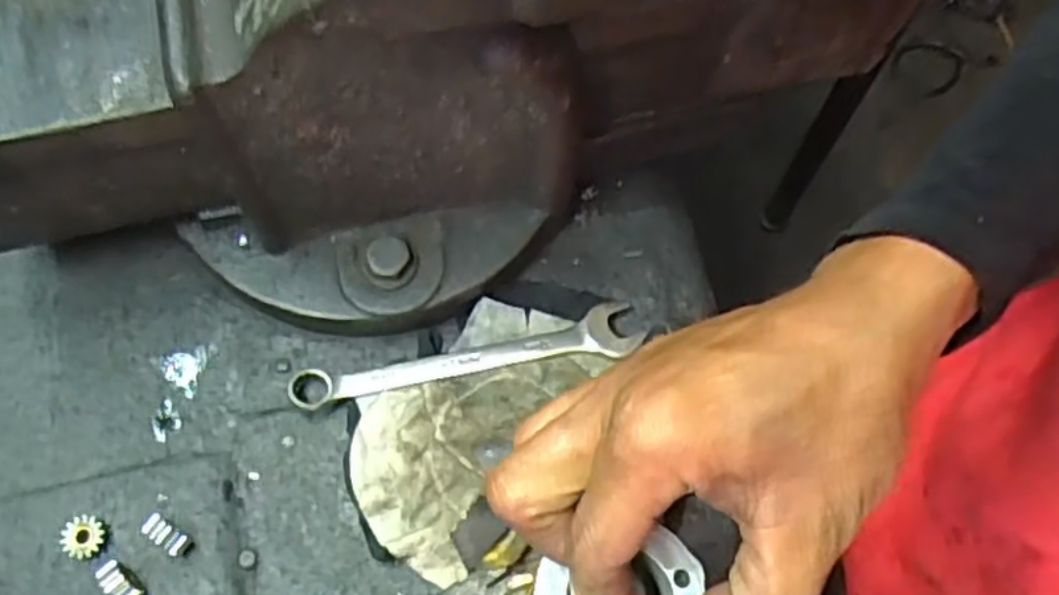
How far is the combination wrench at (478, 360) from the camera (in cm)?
49.3
